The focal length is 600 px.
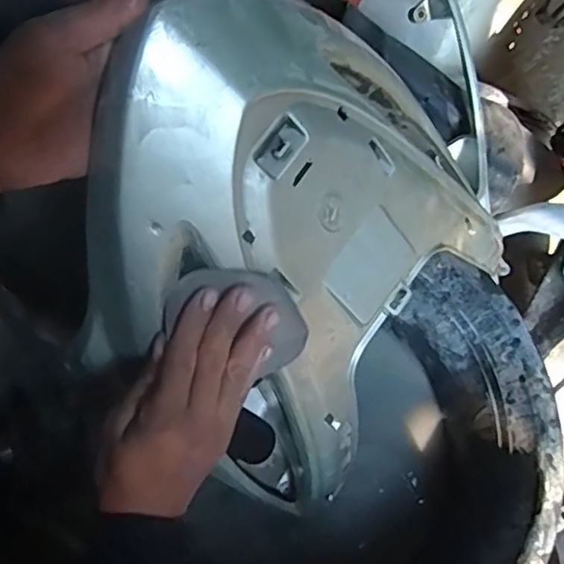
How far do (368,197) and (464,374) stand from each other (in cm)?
36.8

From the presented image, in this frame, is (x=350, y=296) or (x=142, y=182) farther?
(x=350, y=296)

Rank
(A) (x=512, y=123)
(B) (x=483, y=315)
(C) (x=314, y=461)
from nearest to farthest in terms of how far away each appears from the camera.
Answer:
(C) (x=314, y=461)
(B) (x=483, y=315)
(A) (x=512, y=123)

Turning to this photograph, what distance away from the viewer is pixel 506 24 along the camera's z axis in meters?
1.113

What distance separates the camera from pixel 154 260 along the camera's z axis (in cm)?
34.0

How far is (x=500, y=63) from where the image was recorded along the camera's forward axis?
1.178 m

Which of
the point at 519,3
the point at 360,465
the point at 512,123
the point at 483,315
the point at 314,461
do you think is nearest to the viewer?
the point at 314,461

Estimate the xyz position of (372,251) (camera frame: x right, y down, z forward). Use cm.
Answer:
(6.3, -2.2, 41.6)

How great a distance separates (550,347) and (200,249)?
0.648m

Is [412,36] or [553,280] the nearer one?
[553,280]

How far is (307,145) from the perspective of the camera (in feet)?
1.142

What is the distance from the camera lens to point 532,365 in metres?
0.614

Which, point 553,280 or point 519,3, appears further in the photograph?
point 519,3

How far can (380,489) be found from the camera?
711 mm

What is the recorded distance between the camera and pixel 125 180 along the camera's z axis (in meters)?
0.313

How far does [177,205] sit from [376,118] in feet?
0.507

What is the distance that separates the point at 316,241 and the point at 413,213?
0.098 meters

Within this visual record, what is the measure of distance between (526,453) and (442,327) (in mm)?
165

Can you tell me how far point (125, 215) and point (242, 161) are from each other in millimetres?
70

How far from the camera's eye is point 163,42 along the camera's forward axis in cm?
28.4

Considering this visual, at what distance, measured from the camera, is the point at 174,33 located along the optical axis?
0.285 m

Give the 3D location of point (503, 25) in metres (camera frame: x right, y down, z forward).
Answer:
(0.420, -0.487, 1.092)

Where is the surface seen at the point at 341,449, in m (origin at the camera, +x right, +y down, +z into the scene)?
(0.051, 0.143, 0.525)
